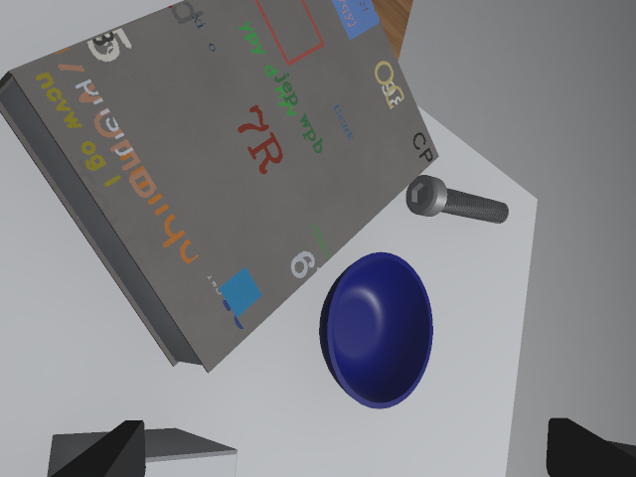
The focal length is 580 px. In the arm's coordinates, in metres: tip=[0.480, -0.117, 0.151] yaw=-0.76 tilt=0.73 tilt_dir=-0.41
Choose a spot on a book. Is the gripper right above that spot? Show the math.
Book: at (221, 153)
Where the gripper would land if lowered straight down: (117, 382)
Error right in the picture ≈ 0.029 m
Error up in the picture ≈ 0.093 m
Picture right, in the arm's axes = (cos(yaw), sin(yaw)) = (cos(-0.76), sin(-0.76)) = (0.725, -0.689)
Picture up, in the arm's axes = (-sin(yaw), cos(yaw)) = (0.689, 0.725)
Move = error right * picture right + error up * picture up = 0.029 * (0.725, -0.689) + 0.093 * (0.689, 0.725) = (0.085, 0.047) m
Goal = tip + move = (0.480, -0.117) + (0.085, 0.047) = (0.565, -0.070) m
Distance to move = sqrt(0.085^2 + 0.047^2) = 0.097 m
Lined up (within 0.02 m)? 0.097 >= 0.02, so no
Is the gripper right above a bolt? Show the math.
Bolt: at (442, 199)
Where the gripper would land if lowered straight down: (117, 382)
Error right in the picture ≈ 0.187 m
Error up in the picture ≈ 0.094 m
Picture right, in the arm's axes = (cos(yaw), sin(yaw)) = (cos(-0.76), sin(-0.76)) = (0.725, -0.689)
Picture up, in the arm's axes = (-sin(yaw), cos(yaw)) = (0.689, 0.725)
Move = error right * picture right + error up * picture up = 0.187 * (0.725, -0.689) + 0.094 * (0.689, 0.725) = (0.200, -0.061) m
Goal = tip + move = (0.480, -0.117) + (0.200, -0.061) = (0.680, -0.178) m
Distance to move = sqrt(0.200^2 + (-0.061)^2) = 0.209 m
Lined up (within 0.02 m)? 0.209 >= 0.02, so no
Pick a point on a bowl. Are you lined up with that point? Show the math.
Bowl: at (377, 330)
Where the gripper would land if lowered straight down: (117, 382)
Error right in the picture ≈ 0.150 m
Error up in the picture ≈ 0.015 m
Picture right, in the arm's axes = (cos(yaw), sin(yaw)) = (cos(-0.76), sin(-0.76)) = (0.725, -0.689)
Picture up, in the arm's axes = (-sin(yaw), cos(yaw)) = (0.689, 0.725)
Move = error right * picture right + error up * picture up = 0.150 * (0.725, -0.689) + 0.015 * (0.689, 0.725) = (0.119, -0.092) m
Goal = tip + move = (0.480, -0.117) + (0.119, -0.092) = (0.599, -0.209) m
Distance to move = sqrt(0.119^2 + (-0.092)^2) = 0.150 m
Lined up (within 0.02 m)? 0.150 >= 0.02, so no
